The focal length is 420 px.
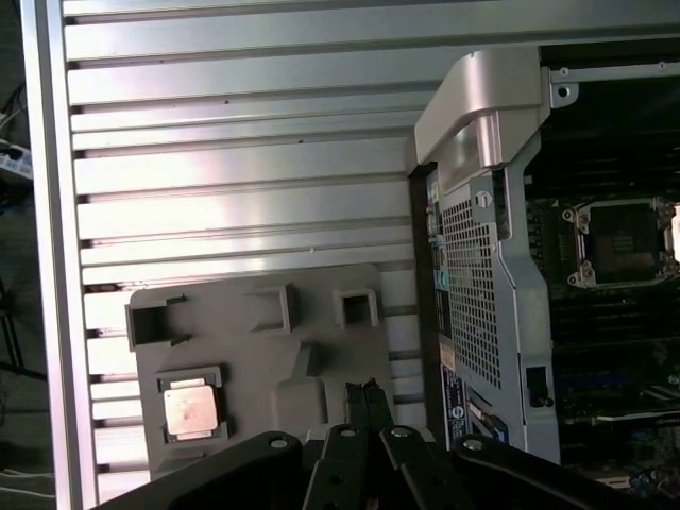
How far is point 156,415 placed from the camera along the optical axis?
36.0cm

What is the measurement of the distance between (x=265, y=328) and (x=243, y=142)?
0.165 m

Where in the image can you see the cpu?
(192,410)

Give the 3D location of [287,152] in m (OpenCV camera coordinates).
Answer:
(-0.045, -0.098, 0.374)

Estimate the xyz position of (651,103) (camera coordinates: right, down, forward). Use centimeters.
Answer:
(20.6, -10.4, 27.2)

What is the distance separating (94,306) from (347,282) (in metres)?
0.226

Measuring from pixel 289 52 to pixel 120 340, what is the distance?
11.70 inches

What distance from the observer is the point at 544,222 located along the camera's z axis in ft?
1.169

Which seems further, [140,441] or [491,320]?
[140,441]

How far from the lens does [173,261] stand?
0.373 m

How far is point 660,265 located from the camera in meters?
0.356

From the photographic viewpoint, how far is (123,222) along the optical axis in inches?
14.67

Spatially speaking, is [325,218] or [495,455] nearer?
[495,455]

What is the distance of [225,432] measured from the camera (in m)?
0.352

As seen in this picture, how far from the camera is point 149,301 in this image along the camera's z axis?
12.94 inches

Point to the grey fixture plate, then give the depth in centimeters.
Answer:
[256, 367], 36.5 centimeters

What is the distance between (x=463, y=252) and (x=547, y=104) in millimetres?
102

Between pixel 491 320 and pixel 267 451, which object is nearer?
pixel 267 451

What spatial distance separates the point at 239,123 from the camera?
37.5 cm
